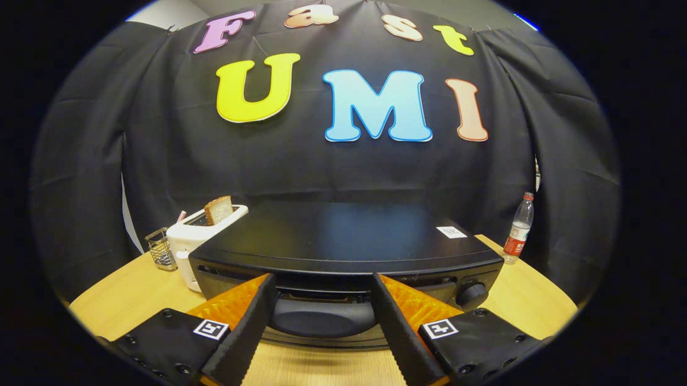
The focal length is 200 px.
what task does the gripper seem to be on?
Probably opening or closing the black appliance's front.

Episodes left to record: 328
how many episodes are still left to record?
There are 328 episodes left to record.

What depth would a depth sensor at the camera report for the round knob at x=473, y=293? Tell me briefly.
Somewhere near 5.7 inches.

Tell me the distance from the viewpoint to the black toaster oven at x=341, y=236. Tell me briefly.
Somewhere near 8.5 inches.

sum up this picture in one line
A wrist-camera view of a two-jaw gripper in front of a black appliance on a table, with a toaster, a bottle and a black curtain with colorful letters around it.

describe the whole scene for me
Two gripper jaws with orange inner parts reach toward a wide black appliance on a light wooden table. A white toaster with a slice of bread and a small metal mesh holder are on the left, and a plastic bottle with a red label is on the right. Behind it all hangs a black curtain with colorful letters spelling Fast UMI.

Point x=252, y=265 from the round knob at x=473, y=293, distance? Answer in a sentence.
That's roughly 8.3 inches.

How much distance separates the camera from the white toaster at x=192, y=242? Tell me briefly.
Maybe 9.6 inches.

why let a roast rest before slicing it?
Resting helps the meat hold on to its juices when it's cut.

